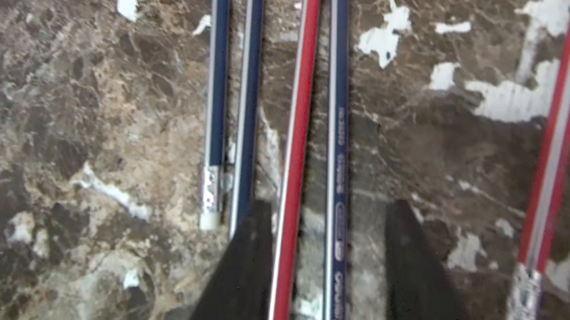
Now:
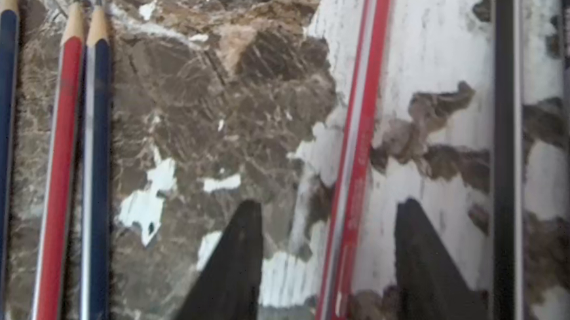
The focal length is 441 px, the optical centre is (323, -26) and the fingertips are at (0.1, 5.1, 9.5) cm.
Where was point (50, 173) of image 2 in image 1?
[304, 9]
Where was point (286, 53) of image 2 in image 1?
out of view
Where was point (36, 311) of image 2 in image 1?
[294, 107]
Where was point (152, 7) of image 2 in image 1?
out of view
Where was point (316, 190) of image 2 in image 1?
[542, 38]
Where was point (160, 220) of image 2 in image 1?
[395, 50]
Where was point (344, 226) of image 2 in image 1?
out of view
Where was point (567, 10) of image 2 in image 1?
out of view
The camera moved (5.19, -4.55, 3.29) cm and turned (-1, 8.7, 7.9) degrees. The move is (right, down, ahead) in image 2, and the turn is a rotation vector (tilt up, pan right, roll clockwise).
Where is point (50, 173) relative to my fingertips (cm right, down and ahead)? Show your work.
In image 1: (304, 9)
Lens distortion: small
Corrected for the turn = (304, 9) rotated by (1, -8.7, -7.9) degrees = (241, 9)
Parallax in x = 241 - 50 = 191 px
Pixels from centre = 241 - 323 = -82 px
Depth = (focal length * move right - pixels from centre * move ahead) / parallax = (441 * 5.19 - (-82) * 3.29) / 191 = (2288.79 - (-269.78)) / 191 = 2558.57 / 191 = 13.4 cm
Right of the camera ~ -8.3 cm
Down from the camera ~ 5.7 cm
Offset = (right, down, depth) - fingertips = (-8.3, 5.7, 13.4) - (0.1, 5.1, 9.5) = (-8.4, 0.6, 3.9) cm
Would closing now pinch that exact spot? no
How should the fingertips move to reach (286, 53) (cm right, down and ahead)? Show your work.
In image 1: out of view, so can't triangulate
Estimated depth ~ 13.0 cm
Right of the camera = (x - centre x) * depth / focal length = (286 - 323) * 13.0 / 441 = -1.1 cm
Down from the camera = (y - centre y) * depth / focal length = (53 - (-26)) * 13.0 / 441 = 2.3 cm
Offset = (right, down, depth) - fingertips = (-1.1, 2.3, 13.0) - (0.1, 5.1, 9.5) = (-1.2, -2.8, 3.5) cm
Would closing now pinch that exact spot? no
